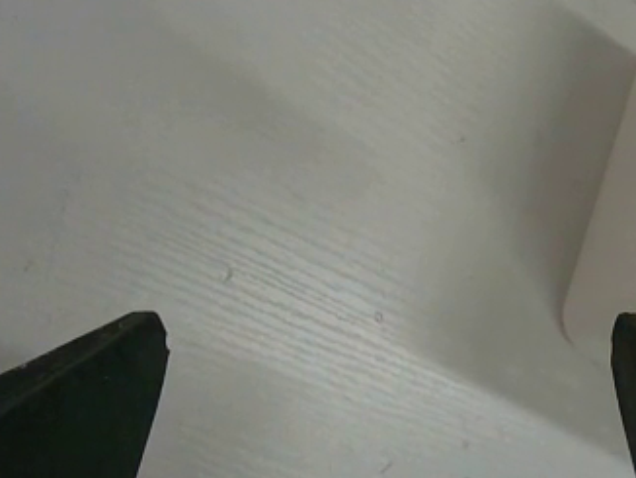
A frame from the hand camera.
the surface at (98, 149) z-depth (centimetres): 21
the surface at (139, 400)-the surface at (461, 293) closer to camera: surface at (139, 400)
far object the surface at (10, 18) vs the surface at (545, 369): surface at (545, 369)
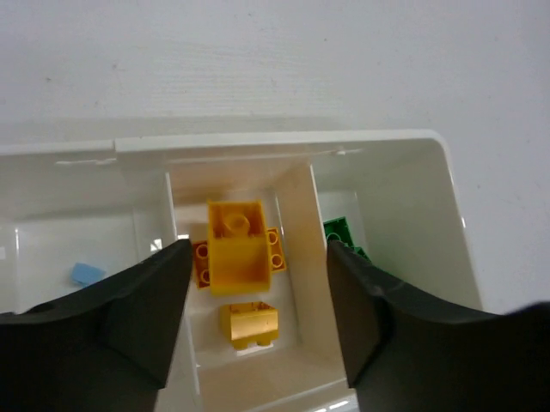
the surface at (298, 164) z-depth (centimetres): 21
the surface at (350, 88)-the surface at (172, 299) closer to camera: surface at (172, 299)
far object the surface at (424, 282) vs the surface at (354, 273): surface at (424, 282)
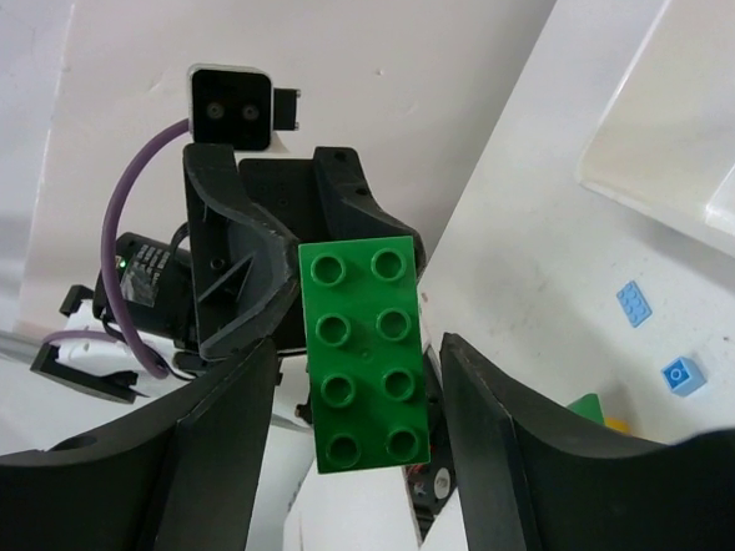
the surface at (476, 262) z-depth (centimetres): 59
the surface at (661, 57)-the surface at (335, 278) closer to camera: surface at (335, 278)
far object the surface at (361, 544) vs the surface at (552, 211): surface at (361, 544)
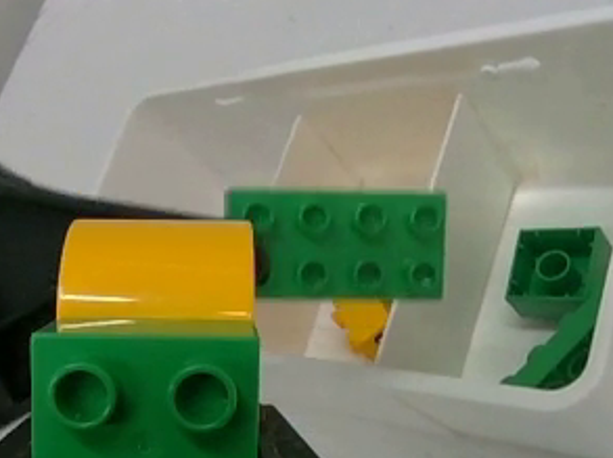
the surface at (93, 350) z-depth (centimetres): 11
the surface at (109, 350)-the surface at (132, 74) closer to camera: surface at (109, 350)
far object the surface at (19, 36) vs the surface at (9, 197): surface at (19, 36)
